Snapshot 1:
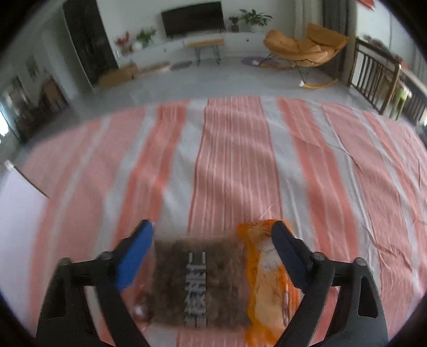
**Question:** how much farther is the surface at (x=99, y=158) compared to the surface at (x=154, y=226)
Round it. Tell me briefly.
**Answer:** About 3 inches.

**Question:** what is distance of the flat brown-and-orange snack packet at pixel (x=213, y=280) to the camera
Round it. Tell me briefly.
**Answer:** About 4 inches.

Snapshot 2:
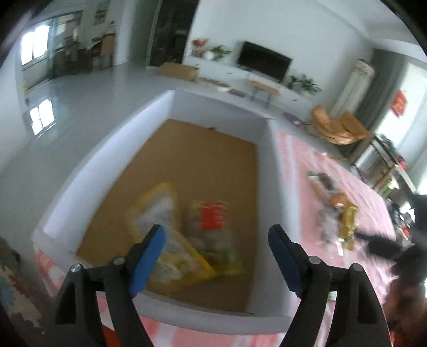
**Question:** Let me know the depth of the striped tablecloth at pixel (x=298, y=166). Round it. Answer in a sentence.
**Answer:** The striped tablecloth at pixel (x=298, y=166) sits about 19 inches away.

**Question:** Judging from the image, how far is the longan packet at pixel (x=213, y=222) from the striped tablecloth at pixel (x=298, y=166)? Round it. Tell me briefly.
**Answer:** Roughly 15 inches in a straight line.

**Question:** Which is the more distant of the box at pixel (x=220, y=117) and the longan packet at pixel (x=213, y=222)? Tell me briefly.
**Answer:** Probably the box.

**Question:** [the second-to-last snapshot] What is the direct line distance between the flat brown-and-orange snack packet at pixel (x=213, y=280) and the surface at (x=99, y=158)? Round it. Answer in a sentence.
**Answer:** The distance is about 10 inches.

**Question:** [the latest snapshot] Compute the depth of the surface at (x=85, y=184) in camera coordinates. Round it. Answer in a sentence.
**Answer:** The surface at (x=85, y=184) sits about 7 inches away.

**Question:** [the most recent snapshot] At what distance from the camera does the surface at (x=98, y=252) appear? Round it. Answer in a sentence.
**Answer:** Its depth is about 7 inches.

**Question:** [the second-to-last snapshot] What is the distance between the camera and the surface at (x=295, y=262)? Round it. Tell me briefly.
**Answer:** 3 inches, roughly.

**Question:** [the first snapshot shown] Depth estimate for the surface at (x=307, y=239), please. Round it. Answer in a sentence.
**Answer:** The surface at (x=307, y=239) sits about 5 inches away.

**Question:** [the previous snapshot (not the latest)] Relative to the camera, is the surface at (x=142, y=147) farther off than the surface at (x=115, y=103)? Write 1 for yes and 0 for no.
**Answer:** 0

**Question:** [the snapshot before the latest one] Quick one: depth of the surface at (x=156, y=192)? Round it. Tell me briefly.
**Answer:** About 7 inches from the camera.

